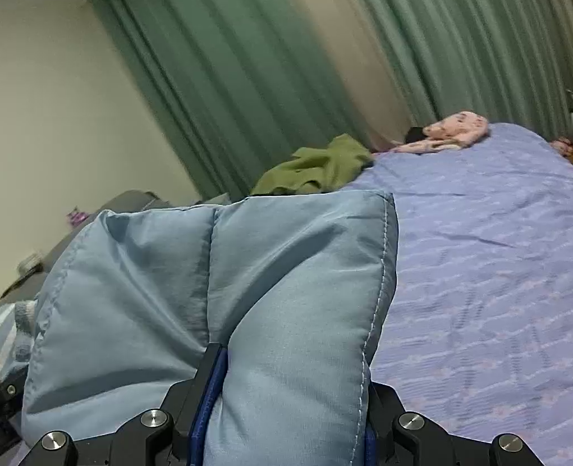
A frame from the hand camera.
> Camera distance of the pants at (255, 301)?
0.4 feet.
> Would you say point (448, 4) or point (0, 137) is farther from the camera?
Point (448, 4).
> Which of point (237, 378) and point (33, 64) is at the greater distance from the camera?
Point (33, 64).
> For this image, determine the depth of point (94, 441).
0.2 feet.
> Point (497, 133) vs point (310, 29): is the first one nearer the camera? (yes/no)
Yes.
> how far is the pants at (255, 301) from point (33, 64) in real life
8.2 feet.
